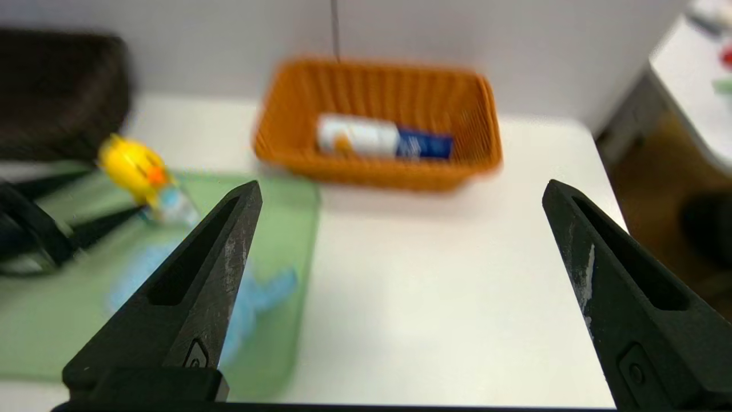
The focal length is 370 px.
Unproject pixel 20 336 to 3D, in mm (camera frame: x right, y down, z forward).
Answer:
(-366, 135, 387)

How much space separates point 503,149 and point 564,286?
0.227m

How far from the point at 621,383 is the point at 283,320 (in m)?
0.369

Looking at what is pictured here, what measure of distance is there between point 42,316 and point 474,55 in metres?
0.612

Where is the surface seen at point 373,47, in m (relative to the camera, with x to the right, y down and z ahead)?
(0.006, -0.222, 0.512)

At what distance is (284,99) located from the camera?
50.2 centimetres

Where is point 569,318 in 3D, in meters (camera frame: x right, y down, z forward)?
(0.226, 0.124, 0.415)

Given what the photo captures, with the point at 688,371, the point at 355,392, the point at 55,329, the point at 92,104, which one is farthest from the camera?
the point at 92,104

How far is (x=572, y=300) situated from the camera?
428 millimetres

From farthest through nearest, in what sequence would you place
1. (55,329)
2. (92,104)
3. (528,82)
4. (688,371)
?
(528,82)
(92,104)
(55,329)
(688,371)

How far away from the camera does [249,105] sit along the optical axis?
0.607 m

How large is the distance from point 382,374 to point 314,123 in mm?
372

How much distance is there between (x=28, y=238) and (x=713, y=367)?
0.454m

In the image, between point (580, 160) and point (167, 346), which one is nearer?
point (167, 346)

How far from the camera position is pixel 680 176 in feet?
5.248

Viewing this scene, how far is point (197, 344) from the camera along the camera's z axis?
73mm

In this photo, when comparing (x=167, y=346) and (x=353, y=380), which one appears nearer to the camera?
(x=167, y=346)

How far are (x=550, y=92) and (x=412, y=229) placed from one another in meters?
0.306

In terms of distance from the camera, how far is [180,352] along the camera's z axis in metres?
0.066

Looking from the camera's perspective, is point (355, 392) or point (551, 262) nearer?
point (355, 392)

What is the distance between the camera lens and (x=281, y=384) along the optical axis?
368 millimetres

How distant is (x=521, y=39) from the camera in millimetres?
491

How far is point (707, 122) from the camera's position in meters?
0.622
